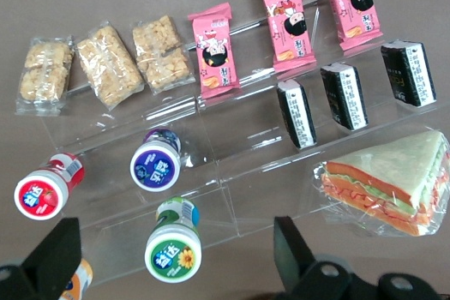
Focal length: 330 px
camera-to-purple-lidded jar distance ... 360 millimeters
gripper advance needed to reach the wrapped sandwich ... 147 millimeters
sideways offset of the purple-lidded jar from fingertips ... Left: 40 millimeters
